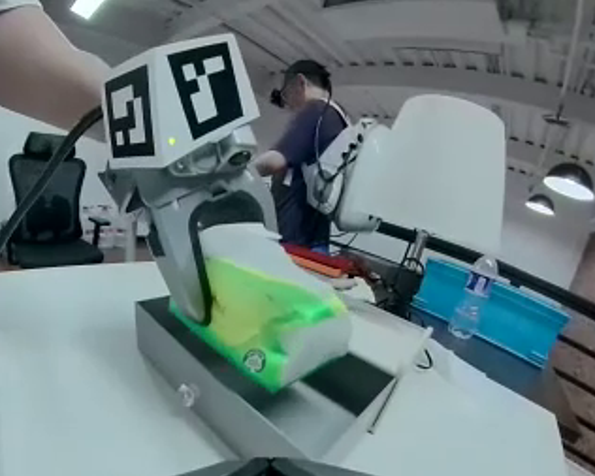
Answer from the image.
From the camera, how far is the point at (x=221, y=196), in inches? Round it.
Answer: 9 inches
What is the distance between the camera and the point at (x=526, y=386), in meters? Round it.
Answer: 0.43 meters
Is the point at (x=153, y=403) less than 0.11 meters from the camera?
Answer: no
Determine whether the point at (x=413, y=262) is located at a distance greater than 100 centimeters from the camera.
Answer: no
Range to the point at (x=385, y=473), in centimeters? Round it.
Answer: 18 centimeters
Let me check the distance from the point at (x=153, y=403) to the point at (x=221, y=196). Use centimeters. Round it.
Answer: 19 centimeters
